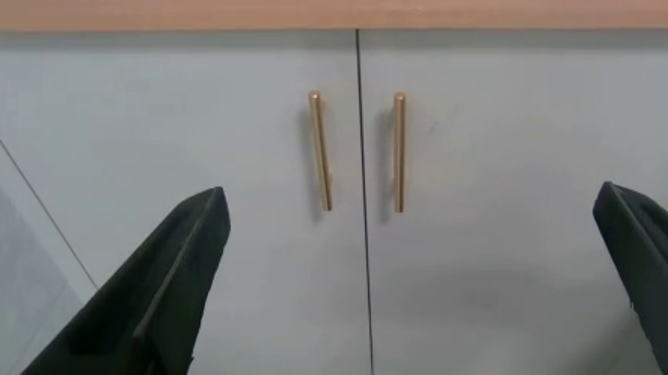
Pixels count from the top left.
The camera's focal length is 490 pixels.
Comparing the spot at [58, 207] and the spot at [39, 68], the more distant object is the spot at [58, 207].
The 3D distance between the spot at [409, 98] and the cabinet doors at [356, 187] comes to 118 mm.
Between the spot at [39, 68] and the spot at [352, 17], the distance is 279 mm.
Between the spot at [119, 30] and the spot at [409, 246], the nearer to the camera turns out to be the spot at [119, 30].
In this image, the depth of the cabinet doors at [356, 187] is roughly 521 mm.
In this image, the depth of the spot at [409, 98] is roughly 445 mm.
